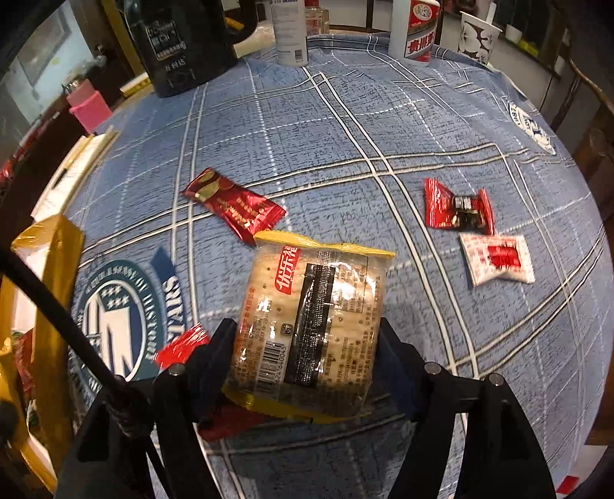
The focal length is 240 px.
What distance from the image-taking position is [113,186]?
19.0cm

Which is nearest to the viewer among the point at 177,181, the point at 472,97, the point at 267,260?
the point at 267,260

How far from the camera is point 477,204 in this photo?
13.1 centimetres

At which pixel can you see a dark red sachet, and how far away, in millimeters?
[234,205], 150 millimeters

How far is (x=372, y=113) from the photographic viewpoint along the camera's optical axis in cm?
19.7

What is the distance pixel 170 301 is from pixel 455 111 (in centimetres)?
35.4

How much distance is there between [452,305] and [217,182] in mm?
177

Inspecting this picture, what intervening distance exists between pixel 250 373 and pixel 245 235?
0.271ft

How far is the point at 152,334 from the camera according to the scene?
0.415 ft

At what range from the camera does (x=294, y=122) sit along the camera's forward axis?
195 millimetres

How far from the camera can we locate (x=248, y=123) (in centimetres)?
20.0

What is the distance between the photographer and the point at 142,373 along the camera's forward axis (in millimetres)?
116

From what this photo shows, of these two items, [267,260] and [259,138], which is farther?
[259,138]

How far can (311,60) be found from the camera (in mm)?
257

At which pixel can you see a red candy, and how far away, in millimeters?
(456, 209), 136 millimeters

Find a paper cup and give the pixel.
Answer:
(478,37)

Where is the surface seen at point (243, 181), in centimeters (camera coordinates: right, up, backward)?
(-4.6, 5.9, -16.8)

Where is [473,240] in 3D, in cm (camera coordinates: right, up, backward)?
(11.3, 1.3, -12.8)

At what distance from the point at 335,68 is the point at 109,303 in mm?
364

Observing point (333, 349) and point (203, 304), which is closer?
point (333, 349)

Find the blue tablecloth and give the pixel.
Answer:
(307, 127)

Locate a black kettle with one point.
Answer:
[184,42]

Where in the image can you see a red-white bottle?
(416,28)
